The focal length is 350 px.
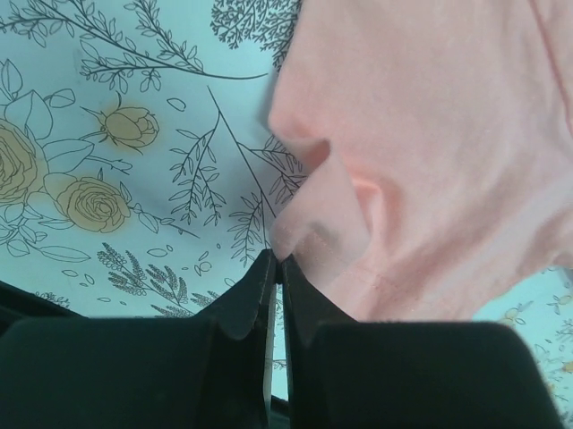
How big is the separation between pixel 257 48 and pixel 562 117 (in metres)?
0.141

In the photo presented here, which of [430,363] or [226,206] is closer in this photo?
[430,363]

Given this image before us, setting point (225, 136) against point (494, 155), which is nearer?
point (225, 136)

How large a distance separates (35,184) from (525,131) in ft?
0.700

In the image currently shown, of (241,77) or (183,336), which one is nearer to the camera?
(183,336)

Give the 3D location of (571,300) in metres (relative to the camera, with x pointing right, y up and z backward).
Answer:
(0.193, -0.055, -0.229)

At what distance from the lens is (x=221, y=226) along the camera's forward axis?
162 mm

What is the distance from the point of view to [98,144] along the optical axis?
13.5 cm

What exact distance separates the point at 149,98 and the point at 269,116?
0.045 m

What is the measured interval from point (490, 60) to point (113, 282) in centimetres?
19.3

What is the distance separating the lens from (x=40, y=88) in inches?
4.81

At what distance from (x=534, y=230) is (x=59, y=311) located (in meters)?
0.254

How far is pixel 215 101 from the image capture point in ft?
0.436

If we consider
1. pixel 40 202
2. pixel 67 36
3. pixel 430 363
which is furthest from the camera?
pixel 40 202

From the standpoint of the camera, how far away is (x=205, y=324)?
4.0 centimetres

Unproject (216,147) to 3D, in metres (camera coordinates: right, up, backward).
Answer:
(-0.026, 0.029, -0.142)

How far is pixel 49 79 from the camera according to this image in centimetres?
12.1

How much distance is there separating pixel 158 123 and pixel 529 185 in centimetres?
17.6

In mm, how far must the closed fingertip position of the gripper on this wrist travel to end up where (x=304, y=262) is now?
14

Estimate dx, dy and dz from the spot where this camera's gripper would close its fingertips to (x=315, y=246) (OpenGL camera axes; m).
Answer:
(0.017, 0.006, -0.005)

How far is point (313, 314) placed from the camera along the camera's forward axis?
0.082 metres

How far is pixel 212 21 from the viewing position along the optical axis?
119 mm

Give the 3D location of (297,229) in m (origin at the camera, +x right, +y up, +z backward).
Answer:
(0.008, -0.005, -0.145)

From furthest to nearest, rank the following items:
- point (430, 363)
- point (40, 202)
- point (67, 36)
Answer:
point (40, 202), point (67, 36), point (430, 363)

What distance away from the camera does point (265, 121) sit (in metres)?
0.140

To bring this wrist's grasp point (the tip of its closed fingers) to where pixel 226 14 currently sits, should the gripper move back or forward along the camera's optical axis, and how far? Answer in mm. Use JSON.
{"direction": "back", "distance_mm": 31}

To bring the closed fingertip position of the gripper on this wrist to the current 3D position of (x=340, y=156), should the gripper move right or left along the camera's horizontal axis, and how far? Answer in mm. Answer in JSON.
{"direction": "right", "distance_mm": 27}
